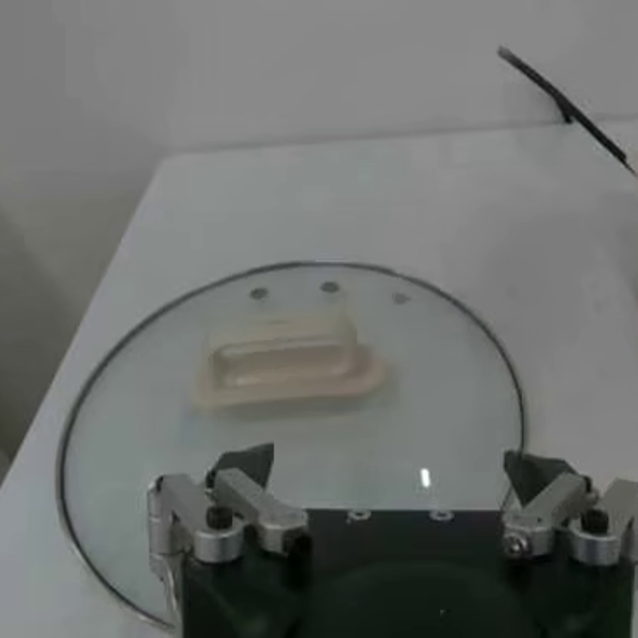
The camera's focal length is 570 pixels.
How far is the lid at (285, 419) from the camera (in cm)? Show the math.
Physical size ≈ 28.5 cm
Opposite edges: (58, 497), (499, 346)
Apparent size = √((499 - 58)² + (497 - 346)²) = 466 px
Depth = focal length · physical size / apparent size = 570 · 28.5 / 466 = 34.9 cm
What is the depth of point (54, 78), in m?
0.572
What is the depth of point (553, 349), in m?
0.389
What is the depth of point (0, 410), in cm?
87.7
